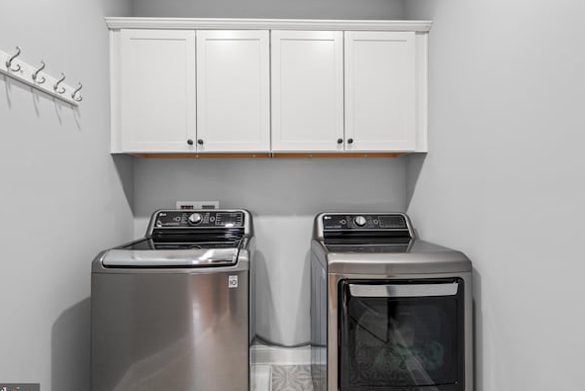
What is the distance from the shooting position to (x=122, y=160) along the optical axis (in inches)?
81.5

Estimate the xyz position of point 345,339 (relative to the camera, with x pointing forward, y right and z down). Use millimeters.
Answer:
(1453, 231, 621)

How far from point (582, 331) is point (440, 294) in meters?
0.52

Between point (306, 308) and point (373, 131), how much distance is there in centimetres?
126

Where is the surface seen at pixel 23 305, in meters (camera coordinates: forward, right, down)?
(1.23, -1.00, 0.41)

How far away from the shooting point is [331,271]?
1.45 meters

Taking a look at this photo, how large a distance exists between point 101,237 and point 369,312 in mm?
1431

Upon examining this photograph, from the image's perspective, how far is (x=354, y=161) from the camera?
2308 mm

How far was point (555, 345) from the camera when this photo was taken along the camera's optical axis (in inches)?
42.7

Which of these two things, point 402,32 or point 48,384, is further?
point 402,32

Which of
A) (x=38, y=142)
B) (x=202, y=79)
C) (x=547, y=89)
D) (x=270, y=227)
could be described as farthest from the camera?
(x=270, y=227)

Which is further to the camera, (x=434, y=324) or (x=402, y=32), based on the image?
(x=402, y=32)

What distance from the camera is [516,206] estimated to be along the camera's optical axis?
1.25 meters

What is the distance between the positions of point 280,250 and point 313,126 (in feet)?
2.87

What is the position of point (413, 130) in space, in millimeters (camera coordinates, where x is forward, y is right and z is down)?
(1987, 713, -387)

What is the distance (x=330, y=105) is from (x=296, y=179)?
22.3 inches

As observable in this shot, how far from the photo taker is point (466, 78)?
5.17ft

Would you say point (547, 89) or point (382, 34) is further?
point (382, 34)

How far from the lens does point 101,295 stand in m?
1.40

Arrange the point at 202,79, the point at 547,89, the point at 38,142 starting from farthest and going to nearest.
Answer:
the point at 202,79, the point at 38,142, the point at 547,89

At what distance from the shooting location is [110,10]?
1.90 metres

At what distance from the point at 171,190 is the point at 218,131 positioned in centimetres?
60

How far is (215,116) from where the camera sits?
6.35 ft
